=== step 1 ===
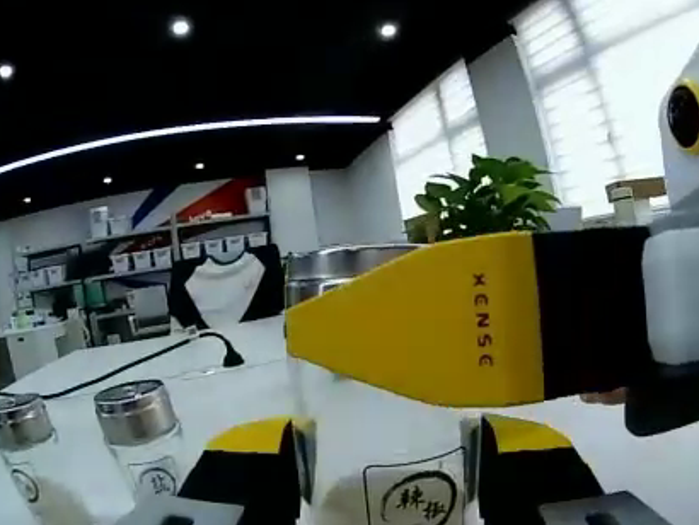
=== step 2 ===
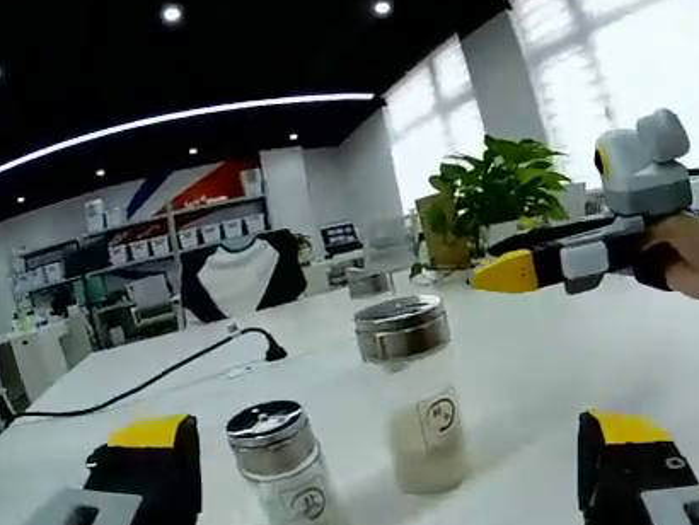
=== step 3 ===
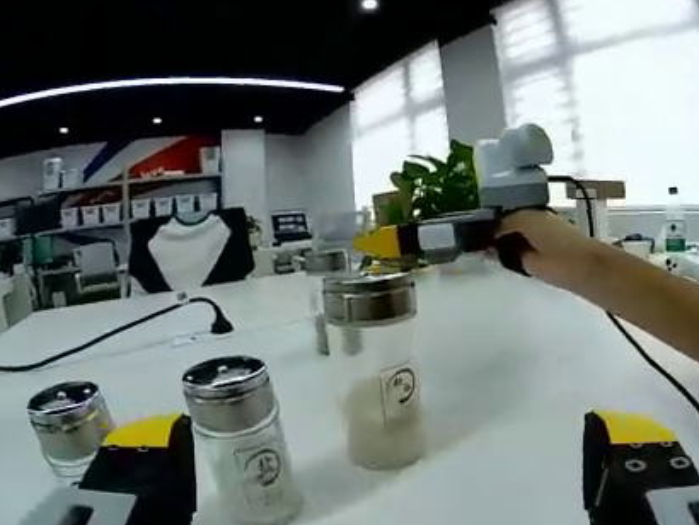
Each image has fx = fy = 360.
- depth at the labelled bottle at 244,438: 0.15 m
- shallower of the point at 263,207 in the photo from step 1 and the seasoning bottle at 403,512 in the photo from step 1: The seasoning bottle at 403,512 in the photo from step 1
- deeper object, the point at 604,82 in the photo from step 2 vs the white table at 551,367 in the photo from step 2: The point at 604,82 in the photo from step 2
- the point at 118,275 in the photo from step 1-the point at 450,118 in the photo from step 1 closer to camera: The point at 450,118 in the photo from step 1
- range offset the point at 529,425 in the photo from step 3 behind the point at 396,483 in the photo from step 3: 0.04 m
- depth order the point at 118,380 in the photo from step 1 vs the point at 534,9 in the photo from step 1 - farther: The point at 534,9 in the photo from step 1
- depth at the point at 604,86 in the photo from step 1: 1.71 m
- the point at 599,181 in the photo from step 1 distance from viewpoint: 1.93 m
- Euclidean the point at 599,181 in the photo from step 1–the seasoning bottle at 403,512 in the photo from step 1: 2.55 m
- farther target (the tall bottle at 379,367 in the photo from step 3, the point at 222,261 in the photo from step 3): The point at 222,261 in the photo from step 3
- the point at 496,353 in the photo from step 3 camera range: 0.37 m
